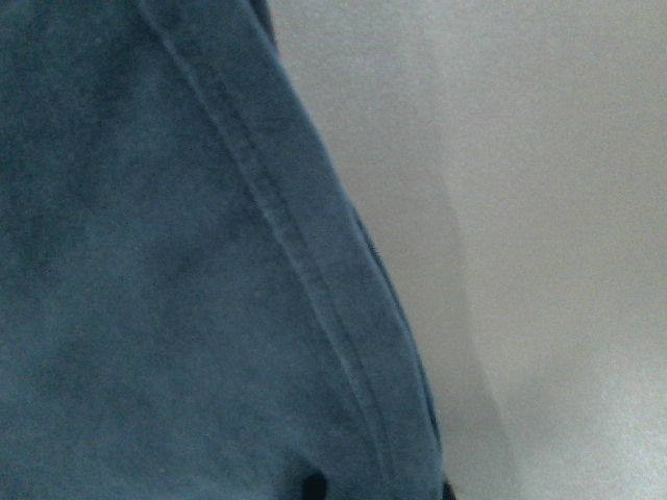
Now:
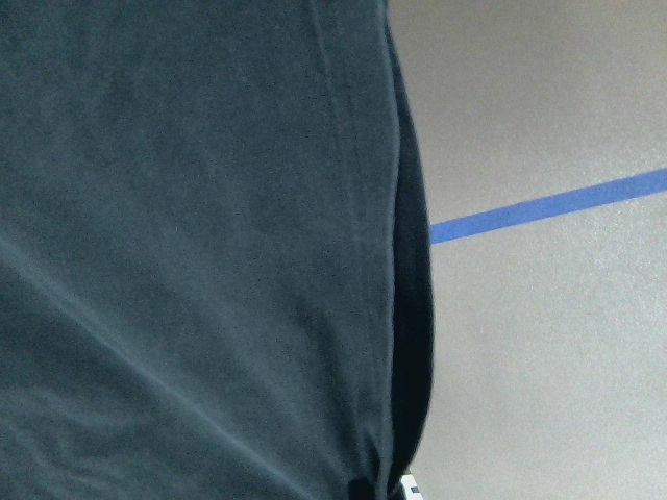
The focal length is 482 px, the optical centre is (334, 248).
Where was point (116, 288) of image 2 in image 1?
out of view
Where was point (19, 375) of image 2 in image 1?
out of view
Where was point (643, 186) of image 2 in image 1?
out of view
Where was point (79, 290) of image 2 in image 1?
out of view
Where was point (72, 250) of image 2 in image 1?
out of view
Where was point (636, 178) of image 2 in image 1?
out of view
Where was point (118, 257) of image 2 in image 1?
out of view
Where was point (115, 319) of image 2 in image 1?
out of view
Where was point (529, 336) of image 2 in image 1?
out of view
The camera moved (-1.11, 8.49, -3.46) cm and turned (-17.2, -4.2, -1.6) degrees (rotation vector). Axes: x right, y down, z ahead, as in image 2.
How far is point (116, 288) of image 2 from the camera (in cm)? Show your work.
Same point in image 1: out of view, so can't triangulate
Depth ≈ 19.1 cm
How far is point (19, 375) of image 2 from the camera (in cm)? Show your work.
Same point in image 1: out of view, so can't triangulate
Depth ≈ 24.2 cm
